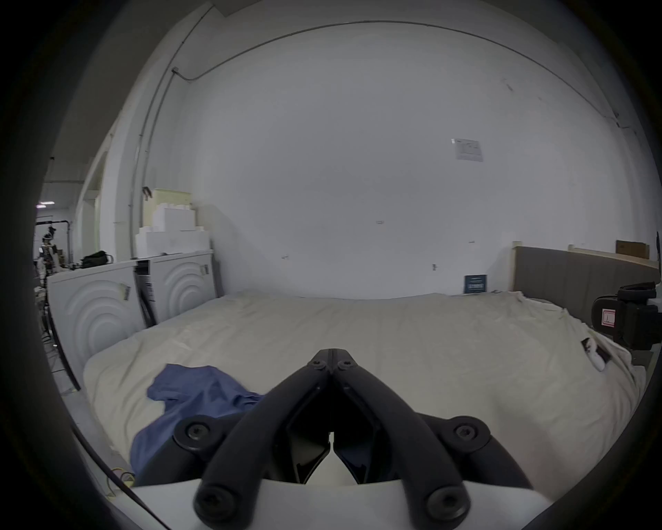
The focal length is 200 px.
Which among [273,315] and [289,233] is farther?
[289,233]

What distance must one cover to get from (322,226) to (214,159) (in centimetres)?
118.4

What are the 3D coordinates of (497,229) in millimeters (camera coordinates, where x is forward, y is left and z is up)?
(972, -1095, 237)

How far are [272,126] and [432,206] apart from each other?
1286 mm

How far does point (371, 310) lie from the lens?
934 millimetres

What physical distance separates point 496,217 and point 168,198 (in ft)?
7.536

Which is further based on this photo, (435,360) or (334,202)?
(334,202)

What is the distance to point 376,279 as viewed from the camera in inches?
47.01

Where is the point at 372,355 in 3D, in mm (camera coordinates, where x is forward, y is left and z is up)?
(540, -123, -271)

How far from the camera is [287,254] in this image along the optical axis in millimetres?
1305

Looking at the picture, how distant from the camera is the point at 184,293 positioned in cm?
102.4

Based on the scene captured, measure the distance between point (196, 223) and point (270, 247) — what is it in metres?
0.834

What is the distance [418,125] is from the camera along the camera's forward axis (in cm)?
99.8

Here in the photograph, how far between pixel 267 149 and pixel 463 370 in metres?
1.638

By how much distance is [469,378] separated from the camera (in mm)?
366

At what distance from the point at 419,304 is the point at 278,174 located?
122.3cm

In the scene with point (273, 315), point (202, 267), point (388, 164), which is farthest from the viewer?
point (202, 267)

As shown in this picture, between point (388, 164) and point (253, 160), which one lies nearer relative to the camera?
point (388, 164)

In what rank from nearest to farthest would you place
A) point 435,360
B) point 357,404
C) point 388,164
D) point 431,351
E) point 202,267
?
point 357,404 → point 435,360 → point 431,351 → point 388,164 → point 202,267

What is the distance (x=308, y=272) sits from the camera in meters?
1.286

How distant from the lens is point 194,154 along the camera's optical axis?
1397 mm

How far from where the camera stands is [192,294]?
110.0 centimetres

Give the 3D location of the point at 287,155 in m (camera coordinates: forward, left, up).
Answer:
(1.213, 0.313, 0.770)
